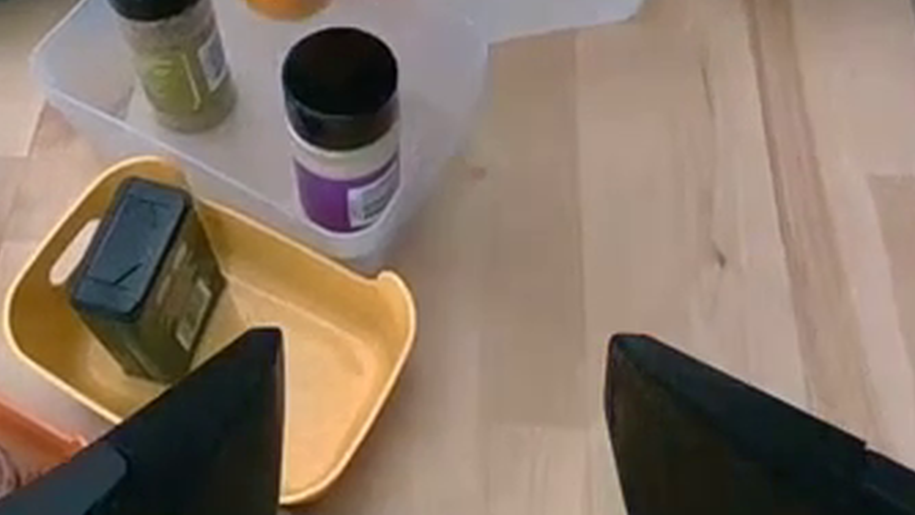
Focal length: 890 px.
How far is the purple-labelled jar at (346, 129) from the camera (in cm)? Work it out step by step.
Physical size ≈ 4.0 cm
Edge pixels: (290, 132), (394, 127)
Size in the image = √((394 − 290)² + (132 − 127)²) = 104 px
Distance from the camera = focal length × physical size ÷ size in the image = 890 × 4.0 ÷ 104 = 34.2 cm
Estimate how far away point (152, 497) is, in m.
0.064
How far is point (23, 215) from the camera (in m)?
0.446
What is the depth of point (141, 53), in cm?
41.0
